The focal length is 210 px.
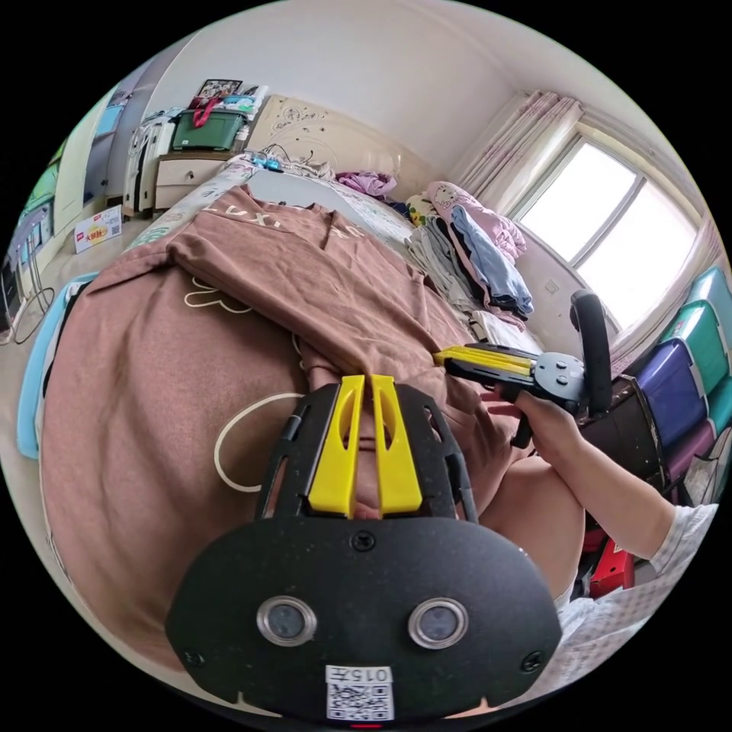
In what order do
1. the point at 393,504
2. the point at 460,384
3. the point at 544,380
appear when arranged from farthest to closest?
the point at 460,384
the point at 544,380
the point at 393,504

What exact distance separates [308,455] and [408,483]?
1.47 inches

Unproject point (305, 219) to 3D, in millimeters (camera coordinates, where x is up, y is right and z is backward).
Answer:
(349, -147, -401)

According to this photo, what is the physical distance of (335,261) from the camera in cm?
29.5

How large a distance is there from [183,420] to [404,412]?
13.1 cm

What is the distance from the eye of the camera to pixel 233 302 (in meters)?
0.18

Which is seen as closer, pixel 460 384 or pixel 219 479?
pixel 219 479

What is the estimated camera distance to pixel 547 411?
168mm

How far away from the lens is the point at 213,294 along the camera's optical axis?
0.557ft

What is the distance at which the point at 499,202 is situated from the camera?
1.25m

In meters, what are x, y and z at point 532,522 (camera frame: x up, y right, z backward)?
(-0.185, 0.201, -0.177)

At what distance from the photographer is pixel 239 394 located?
5.24 inches

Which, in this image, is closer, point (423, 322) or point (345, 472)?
point (345, 472)

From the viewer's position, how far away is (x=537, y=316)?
1.27 metres

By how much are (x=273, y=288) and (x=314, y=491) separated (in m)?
0.21

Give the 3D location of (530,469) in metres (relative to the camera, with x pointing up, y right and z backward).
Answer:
(-0.136, 0.225, -0.231)

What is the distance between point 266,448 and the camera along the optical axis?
12.2 centimetres

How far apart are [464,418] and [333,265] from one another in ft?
0.86

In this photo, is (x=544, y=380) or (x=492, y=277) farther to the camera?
(x=492, y=277)

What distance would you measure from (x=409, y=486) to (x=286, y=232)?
15.71 inches

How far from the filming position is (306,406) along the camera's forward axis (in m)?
0.10

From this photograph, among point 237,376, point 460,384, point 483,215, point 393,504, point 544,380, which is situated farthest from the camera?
point 483,215

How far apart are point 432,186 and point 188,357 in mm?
1862
